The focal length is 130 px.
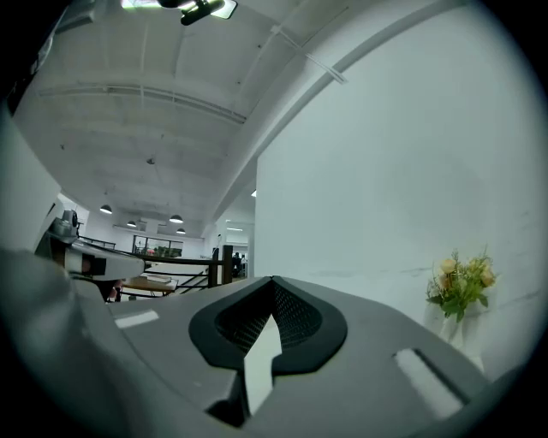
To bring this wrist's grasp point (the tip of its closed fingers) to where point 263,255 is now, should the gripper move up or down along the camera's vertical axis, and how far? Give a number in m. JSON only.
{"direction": "down", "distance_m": 0.233}

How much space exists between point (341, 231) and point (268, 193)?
0.64 m

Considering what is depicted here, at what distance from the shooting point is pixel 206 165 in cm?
309.7

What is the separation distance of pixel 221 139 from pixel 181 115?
95.6cm

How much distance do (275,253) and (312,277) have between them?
1.020 feet

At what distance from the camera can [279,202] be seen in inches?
33.28

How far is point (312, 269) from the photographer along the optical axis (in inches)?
21.57

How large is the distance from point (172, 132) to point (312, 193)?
124.92 inches

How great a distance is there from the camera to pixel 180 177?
334.1cm

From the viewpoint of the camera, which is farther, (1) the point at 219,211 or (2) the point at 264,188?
(1) the point at 219,211

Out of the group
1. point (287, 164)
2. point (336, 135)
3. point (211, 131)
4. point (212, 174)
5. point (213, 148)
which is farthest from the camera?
point (212, 174)

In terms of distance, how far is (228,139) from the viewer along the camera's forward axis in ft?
8.17

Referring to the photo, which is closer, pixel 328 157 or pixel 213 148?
pixel 328 157

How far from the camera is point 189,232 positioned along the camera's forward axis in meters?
4.99

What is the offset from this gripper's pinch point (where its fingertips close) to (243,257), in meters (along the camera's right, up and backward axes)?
(-1.245, -1.614, -4.812)

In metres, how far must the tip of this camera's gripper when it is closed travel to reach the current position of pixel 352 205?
0.46

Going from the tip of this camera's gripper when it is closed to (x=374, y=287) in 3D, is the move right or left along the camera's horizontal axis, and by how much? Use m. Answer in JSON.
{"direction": "right", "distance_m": 0.328}

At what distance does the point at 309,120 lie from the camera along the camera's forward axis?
69.8 centimetres

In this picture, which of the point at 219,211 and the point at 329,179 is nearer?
the point at 329,179

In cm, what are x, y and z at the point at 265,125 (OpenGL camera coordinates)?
(-9.6, 93.6, -117.5)

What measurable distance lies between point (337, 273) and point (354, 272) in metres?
0.07

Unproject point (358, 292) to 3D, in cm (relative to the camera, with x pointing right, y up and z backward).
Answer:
(28.8, -26.5, -36.6)

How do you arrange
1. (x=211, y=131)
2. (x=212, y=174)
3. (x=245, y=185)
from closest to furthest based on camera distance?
(x=245, y=185)
(x=211, y=131)
(x=212, y=174)

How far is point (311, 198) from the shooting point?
62.0 cm

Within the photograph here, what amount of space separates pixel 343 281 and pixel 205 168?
12.585 ft

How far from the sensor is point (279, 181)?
34.53 inches

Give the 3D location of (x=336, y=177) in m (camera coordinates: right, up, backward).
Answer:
(0.264, 0.165, -0.512)
